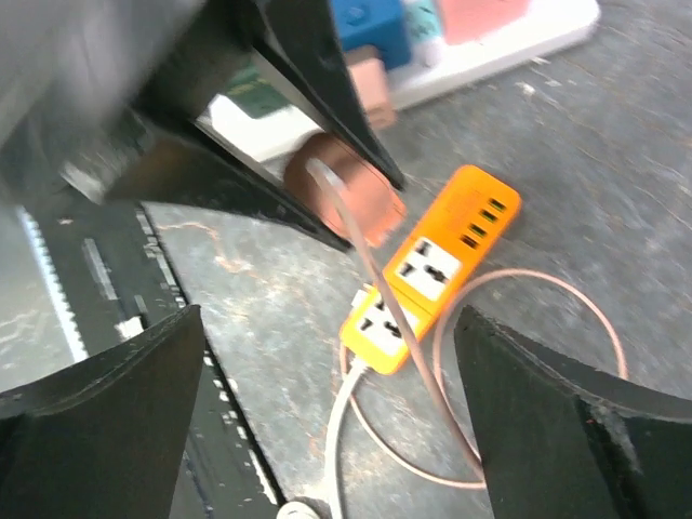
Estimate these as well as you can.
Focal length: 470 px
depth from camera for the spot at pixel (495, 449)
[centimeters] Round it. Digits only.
11
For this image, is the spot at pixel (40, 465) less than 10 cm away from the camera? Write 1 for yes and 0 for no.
1
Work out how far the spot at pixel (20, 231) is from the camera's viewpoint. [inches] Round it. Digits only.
19
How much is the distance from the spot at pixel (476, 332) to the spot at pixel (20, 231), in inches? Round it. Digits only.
20
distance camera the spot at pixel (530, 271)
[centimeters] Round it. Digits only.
34
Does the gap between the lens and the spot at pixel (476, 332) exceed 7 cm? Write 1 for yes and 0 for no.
1
